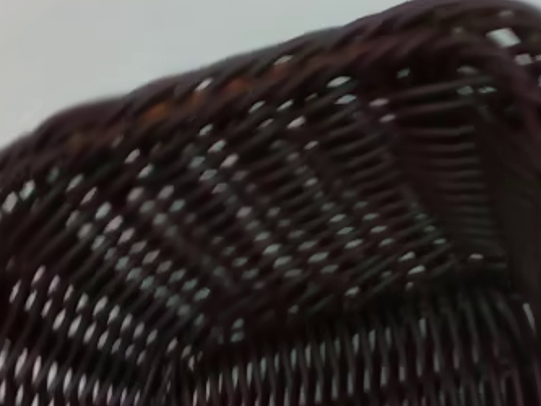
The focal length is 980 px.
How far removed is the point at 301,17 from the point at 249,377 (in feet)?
0.564

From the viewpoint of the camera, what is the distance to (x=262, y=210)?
0.311 meters

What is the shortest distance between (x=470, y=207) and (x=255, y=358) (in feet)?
0.326

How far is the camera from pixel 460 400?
301mm

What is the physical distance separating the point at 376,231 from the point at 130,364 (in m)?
0.100

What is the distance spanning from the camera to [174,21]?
47.9 cm

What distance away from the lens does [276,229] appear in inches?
12.54

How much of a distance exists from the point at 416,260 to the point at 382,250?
0.012 metres

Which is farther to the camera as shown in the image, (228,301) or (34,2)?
(34,2)

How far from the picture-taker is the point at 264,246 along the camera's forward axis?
326 millimetres

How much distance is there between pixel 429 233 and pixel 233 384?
89 mm

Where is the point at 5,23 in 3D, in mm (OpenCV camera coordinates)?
(-140, -96, 548)

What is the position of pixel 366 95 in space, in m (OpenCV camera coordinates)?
(0.026, -0.029, 0.265)

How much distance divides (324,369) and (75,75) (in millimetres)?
231

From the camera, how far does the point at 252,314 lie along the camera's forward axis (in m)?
0.353

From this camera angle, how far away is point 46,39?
522 mm

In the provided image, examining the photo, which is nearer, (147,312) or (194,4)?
(147,312)

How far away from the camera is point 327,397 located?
1.067ft

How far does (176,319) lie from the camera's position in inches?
13.88

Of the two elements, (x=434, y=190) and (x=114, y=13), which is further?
(x=114, y=13)

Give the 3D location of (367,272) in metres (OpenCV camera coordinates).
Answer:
(0.033, 0.023, 0.332)
